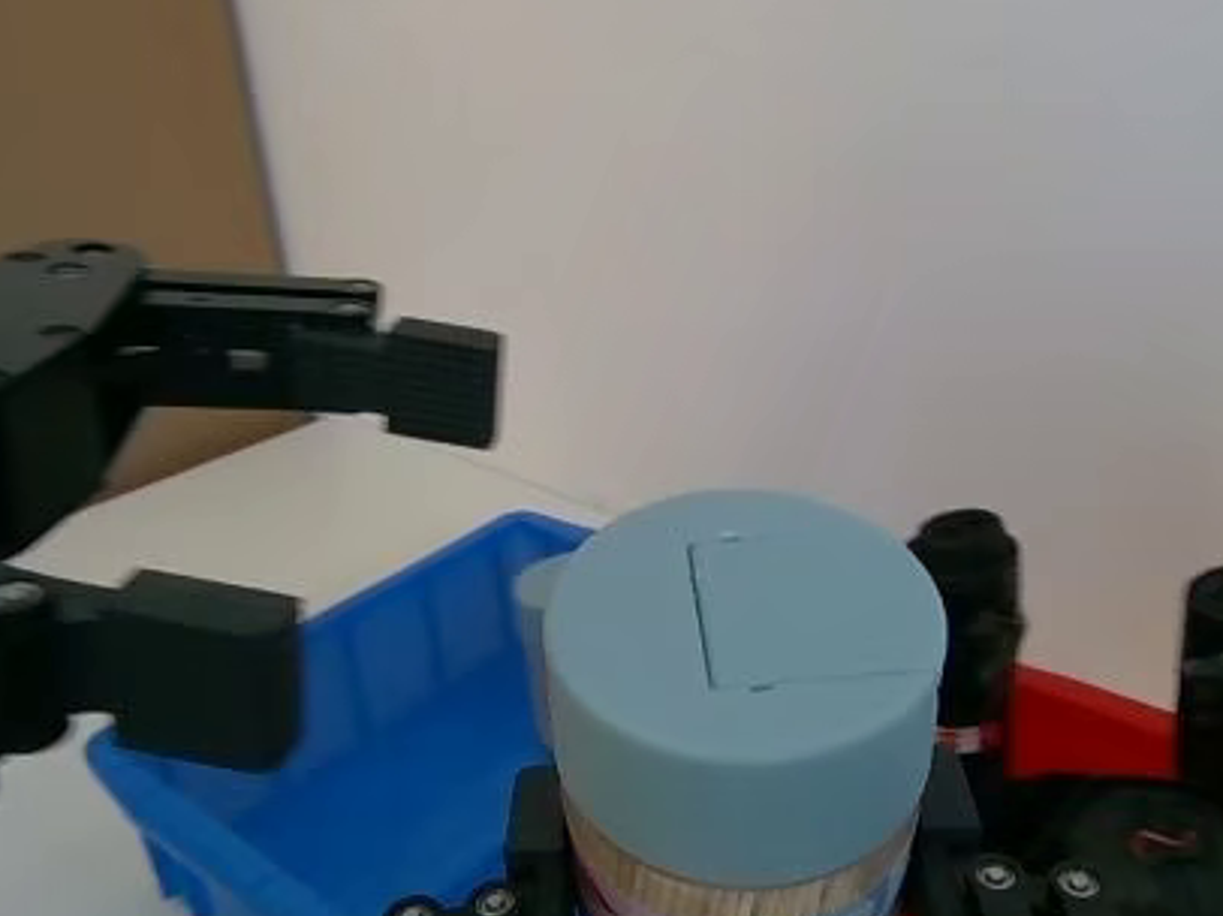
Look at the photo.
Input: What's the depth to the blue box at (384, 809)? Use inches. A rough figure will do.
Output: Around 20 inches.
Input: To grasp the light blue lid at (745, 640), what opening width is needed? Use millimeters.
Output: Around 41 millimeters.
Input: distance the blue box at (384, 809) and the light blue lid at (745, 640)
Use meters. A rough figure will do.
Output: Around 0.43 meters.
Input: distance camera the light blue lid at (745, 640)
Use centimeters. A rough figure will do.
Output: Around 13 centimeters.
